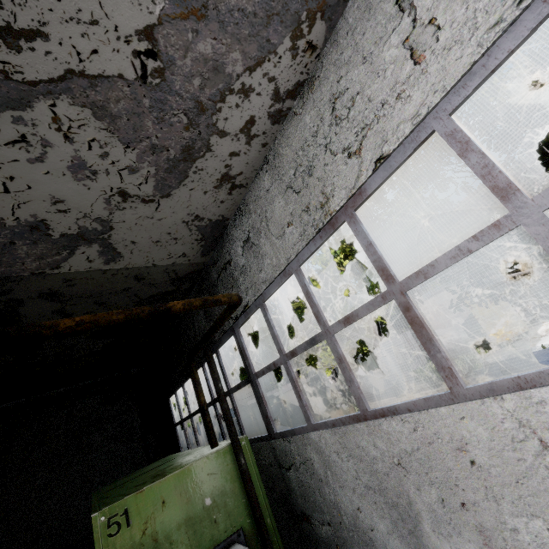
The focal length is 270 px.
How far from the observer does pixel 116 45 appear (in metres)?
2.73

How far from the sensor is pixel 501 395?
2408mm

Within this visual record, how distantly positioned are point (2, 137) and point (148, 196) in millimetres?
1774

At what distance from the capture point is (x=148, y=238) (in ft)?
17.8

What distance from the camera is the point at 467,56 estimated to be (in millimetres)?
2359

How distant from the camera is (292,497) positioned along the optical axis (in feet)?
16.7

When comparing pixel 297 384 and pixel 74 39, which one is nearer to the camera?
pixel 74 39

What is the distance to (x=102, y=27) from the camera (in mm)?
2578

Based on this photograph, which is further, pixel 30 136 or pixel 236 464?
pixel 236 464

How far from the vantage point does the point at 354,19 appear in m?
3.16

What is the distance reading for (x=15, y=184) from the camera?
3.52 metres

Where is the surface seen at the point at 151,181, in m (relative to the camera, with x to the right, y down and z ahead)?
(-1.92, -1.45, 4.28)

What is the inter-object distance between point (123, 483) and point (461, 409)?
630cm

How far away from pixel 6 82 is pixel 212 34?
2078 mm

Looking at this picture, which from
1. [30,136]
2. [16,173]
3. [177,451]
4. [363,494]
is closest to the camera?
[30,136]

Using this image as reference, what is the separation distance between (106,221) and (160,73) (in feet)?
8.47

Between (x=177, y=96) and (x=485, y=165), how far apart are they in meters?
3.40

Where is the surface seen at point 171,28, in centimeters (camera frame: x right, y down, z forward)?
(-104, -249, 279)

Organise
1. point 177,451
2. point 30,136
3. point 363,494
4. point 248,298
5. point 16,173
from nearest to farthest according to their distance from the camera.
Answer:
point 30,136
point 16,173
point 363,494
point 248,298
point 177,451

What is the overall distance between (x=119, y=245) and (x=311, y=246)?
3.71 m

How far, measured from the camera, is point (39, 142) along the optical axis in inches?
126

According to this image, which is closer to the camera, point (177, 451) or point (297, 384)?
point (297, 384)

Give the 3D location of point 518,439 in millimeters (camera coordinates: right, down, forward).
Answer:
(2079, 1406, 2338)
